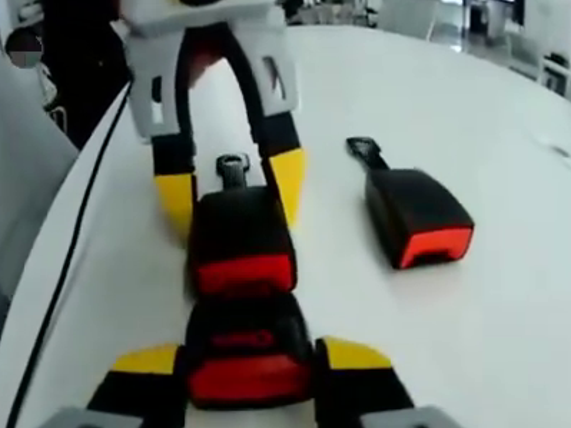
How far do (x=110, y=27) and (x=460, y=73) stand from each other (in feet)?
3.535

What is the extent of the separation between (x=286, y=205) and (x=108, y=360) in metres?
0.130

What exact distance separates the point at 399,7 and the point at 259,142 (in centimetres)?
164.0

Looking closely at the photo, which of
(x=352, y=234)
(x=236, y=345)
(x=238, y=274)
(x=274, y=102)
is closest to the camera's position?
(x=236, y=345)

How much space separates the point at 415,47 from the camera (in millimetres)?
823

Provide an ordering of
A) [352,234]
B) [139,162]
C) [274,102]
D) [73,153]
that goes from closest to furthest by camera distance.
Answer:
[274,102] < [352,234] < [139,162] < [73,153]

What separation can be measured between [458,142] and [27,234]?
1.494 feet

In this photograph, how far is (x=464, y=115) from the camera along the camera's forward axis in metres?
0.355

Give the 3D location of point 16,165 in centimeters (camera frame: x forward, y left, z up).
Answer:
(21.8, 27.5, 5.1)

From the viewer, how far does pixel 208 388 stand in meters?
0.093

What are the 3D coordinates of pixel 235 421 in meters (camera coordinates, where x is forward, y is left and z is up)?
(0.099, 0.017, -0.083)

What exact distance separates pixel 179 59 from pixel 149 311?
13.9 centimetres

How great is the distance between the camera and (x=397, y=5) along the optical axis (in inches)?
50.38

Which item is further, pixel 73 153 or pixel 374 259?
pixel 73 153

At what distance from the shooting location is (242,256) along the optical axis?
130 millimetres

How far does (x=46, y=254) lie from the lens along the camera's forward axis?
0.549ft

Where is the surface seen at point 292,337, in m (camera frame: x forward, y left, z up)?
(0.108, -0.004, -0.046)

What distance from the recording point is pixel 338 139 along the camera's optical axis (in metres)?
0.285

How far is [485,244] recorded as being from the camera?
17.2cm

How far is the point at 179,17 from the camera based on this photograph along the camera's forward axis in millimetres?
115

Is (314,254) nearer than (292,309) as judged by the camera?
No

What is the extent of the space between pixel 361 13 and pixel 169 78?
492.8 cm
